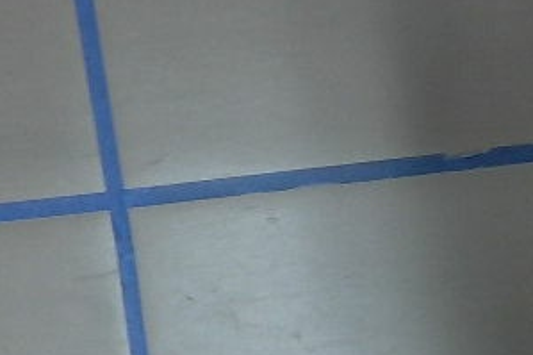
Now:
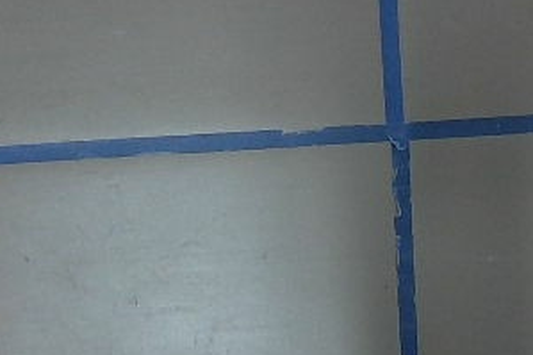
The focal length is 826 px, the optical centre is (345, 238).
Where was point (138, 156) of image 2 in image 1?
[297, 189]
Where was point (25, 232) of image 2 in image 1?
[186, 271]
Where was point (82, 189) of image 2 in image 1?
[242, 226]
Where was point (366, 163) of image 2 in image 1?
out of view
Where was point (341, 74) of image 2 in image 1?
[504, 95]
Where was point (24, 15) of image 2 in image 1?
[178, 52]
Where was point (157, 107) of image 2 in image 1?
[316, 139]
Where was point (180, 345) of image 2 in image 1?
out of view
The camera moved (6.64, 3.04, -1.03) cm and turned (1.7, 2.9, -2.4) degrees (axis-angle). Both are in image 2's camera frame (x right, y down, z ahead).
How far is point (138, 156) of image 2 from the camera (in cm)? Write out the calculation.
Same point in image 1: (297, 189)
Lens distortion: small
Without the rotation = (297, 189) rotated by (-1.7, -2.9, 2.4) degrees = (257, 211)
Shift in x = 257 − 138 = 119 px
Pixels from centre = 257 − 345 = -88 px
Depth = (focal length × move right − pixels from centre × move ahead) / shift = (826 × 6.64 − (-88) × (-1.03)) / 119 = (5484.64 − 90.64) / 119 = 5394 / 119 = 45.3 cm
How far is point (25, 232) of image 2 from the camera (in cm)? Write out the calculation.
Same point in image 1: (186, 271)
Lens distortion: small
Without the rotation = (186, 271) rotated by (-1.7, -2.9, 2.4) degrees = (140, 288)
Shift in x = 140 − 25 = 115 px
Pixels from centre = 140 − 345 = -205 px
Depth = (focal length × move right − pixels from centre × move ahead) / shift = (826 × 6.64 − (-205) × (-1.03)) / 115 = (5484.64 − 211.15) / 115 = 5273.49 / 115 = 45.9 cm
